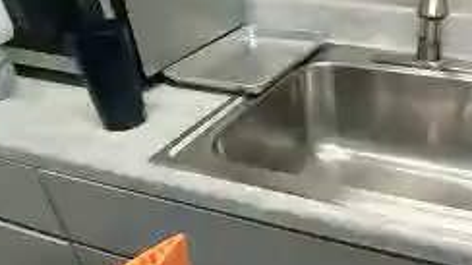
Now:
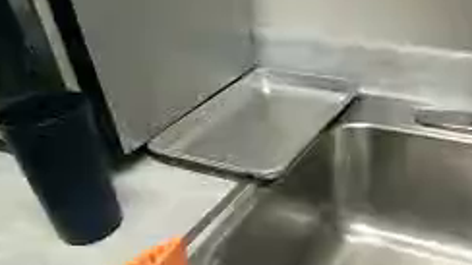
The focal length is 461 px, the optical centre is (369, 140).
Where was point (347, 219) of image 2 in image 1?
[317, 139]
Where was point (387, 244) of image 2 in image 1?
[350, 157]
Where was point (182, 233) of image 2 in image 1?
[192, 123]
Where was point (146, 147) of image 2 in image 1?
[161, 74]
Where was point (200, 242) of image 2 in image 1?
[205, 127]
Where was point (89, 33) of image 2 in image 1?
out of view
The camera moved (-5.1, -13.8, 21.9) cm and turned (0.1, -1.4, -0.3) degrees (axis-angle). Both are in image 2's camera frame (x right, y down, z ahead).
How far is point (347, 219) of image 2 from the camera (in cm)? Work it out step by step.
Same point in image 1: (317, 139)
Lens distortion: small
Without the rotation = (317, 139) rotated by (-0.1, 1.4, 0.3) degrees = (328, 140)
Shift in y = 140 - 219 = -79 px
Pixels from centre = 140 - 140 = 0 px
Depth = (focal length * move down - pixels from centre * move ahead) / shift = (461 * (-13.8) - 0 * 21.9) / (-79) = (-6361.8 - 0) / (-79) = -6361.8 / (-79) = 80.5 cm
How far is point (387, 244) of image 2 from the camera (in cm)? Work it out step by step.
Same point in image 1: (350, 157)
Lens distortion: small
Without the rotation = (350, 157) rotated by (-0.1, 1.4, 0.3) degrees = (361, 158)
Shift in y = 158 - 244 = -86 px
Pixels from centre = 158 - 140 = 18 px
Depth = (focal length * move down - pixels from centre * move ahead) / shift = (461 * (-13.8) - 18 * 21.9) / (-86) = (-6361.8 - 394.2) / (-86) = -6756 / (-86) = 78.6 cm
